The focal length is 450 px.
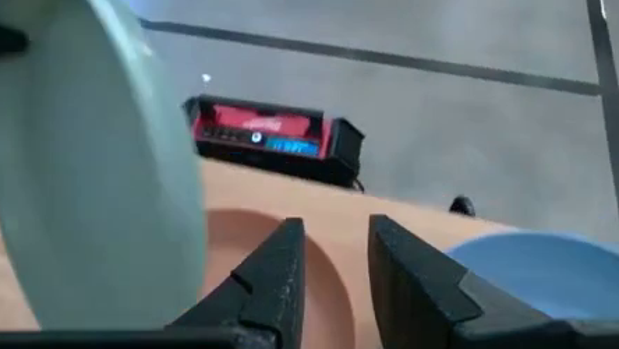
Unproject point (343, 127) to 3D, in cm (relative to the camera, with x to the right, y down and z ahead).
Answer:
(8.8, -12.3, 118.8)

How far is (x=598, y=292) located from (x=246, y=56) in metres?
1.818

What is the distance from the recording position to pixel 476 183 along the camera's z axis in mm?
1561

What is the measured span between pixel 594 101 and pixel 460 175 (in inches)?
26.21

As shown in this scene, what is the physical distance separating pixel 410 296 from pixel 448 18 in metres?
2.208

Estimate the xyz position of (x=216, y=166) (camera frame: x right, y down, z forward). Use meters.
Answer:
(-0.083, -0.007, 0.401)

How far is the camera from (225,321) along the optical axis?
0.060 metres

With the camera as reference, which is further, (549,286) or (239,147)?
(239,147)

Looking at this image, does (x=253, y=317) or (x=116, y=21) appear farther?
(x=116, y=21)

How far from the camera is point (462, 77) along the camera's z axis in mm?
1846

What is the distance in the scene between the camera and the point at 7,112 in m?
0.234

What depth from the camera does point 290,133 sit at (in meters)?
1.194

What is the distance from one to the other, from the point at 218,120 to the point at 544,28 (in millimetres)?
1591

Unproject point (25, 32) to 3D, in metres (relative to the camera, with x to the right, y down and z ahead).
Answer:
(-0.138, -0.068, 0.211)

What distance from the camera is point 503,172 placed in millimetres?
1580

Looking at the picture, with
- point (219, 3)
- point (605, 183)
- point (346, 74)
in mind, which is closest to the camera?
point (605, 183)

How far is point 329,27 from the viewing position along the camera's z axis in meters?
2.050

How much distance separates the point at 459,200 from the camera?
50.6cm

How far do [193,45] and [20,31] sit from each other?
190.9cm

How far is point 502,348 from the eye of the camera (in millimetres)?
52

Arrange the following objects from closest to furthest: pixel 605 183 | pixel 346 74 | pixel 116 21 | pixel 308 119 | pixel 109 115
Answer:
pixel 116 21 → pixel 109 115 → pixel 308 119 → pixel 605 183 → pixel 346 74

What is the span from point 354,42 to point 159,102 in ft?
6.384

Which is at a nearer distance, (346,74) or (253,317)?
(253,317)
